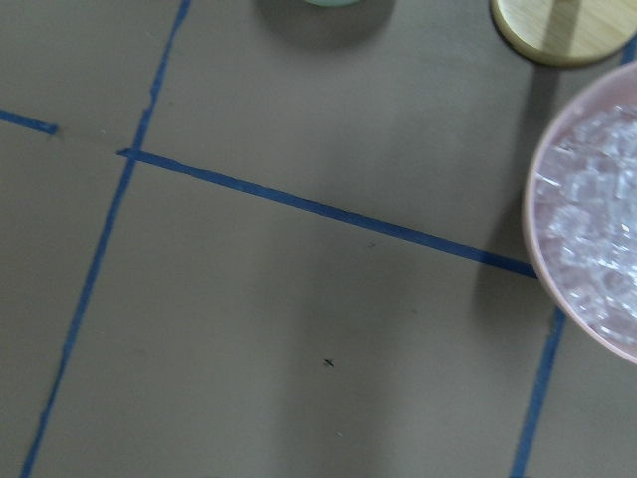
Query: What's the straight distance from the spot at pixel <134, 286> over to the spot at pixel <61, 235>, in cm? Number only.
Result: 9.3
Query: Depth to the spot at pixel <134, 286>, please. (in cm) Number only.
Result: 43.0
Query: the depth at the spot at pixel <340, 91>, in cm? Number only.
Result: 42.2
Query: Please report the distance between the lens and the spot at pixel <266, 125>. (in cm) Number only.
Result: 42.9
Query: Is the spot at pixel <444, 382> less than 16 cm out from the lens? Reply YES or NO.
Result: NO
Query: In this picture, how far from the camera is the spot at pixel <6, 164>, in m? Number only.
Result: 0.464
